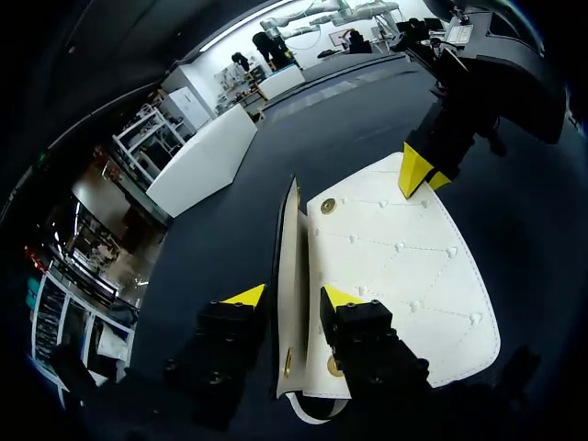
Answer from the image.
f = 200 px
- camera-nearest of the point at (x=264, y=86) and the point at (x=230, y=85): the point at (x=264, y=86)
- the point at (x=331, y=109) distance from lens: 525 mm
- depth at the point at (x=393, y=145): 286 mm
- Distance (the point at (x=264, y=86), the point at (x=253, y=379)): 1643 mm
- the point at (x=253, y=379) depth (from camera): 158 mm
